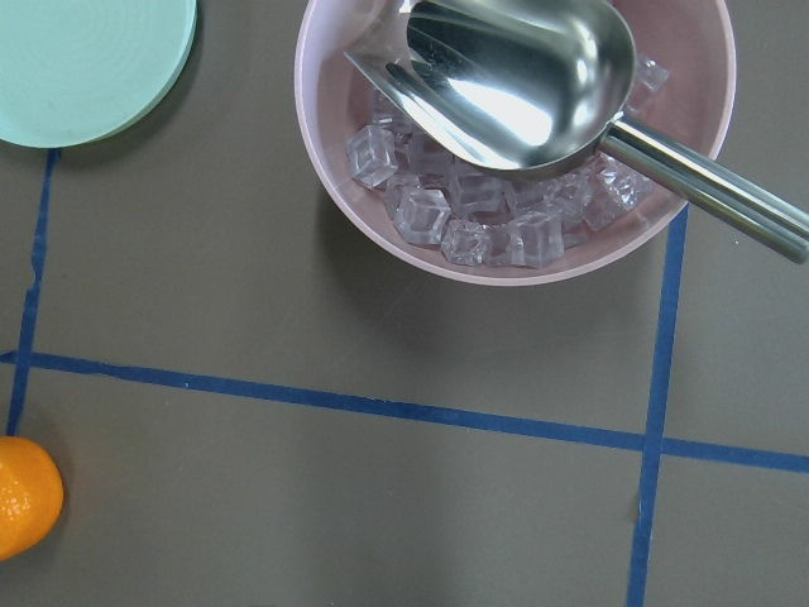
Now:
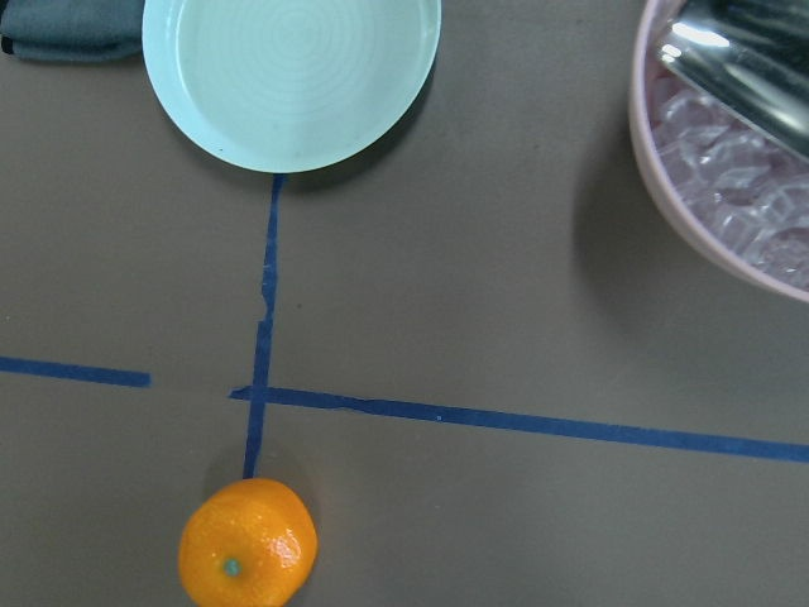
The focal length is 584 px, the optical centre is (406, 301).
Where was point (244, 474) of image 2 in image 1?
[7, 433]
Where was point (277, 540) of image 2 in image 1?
[3, 490]
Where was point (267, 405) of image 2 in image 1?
[31, 369]
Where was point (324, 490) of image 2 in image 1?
[78, 450]
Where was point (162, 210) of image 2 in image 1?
out of view
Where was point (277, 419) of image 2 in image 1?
[39, 382]
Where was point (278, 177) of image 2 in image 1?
[52, 152]
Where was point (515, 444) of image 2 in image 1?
[254, 411]
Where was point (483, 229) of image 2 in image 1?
[236, 208]
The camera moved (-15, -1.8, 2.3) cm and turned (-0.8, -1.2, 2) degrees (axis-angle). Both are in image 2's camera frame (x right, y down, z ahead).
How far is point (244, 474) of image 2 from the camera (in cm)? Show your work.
In image 1: (7, 433)
Lens distortion: small
Without the rotation = (7, 433) rotated by (0.8, 1.2, -2) degrees = (31, 436)
Parallax in x = 31 - 244 = -213 px
Pixels from centre = 31 - 406 = -375 px
Depth = (focal length * move right - pixels from centre * move ahead) / parallax = (584 * (-15) - (-375) * 2.3) / (-213) = (-8760 - (-862.5)) / (-213) = -7897.5 / (-213) = 37.1 cm
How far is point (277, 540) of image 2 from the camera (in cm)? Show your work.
In image 1: (3, 490)
Lens distortion: small
Without the rotation = (3, 490) rotated by (0.8, 1.2, -2) degrees = (29, 492)
Parallax in x = 29 - 277 = -248 px
Pixels from centre = 29 - 406 = -377 px
Depth = (focal length * move right - pixels from centre * move ahead) / parallax = (584 * (-15) - (-377) * 2.3) / (-248) = (-8760 - (-867.1)) / (-248) = -7892.9 / (-248) = 31.8 cm
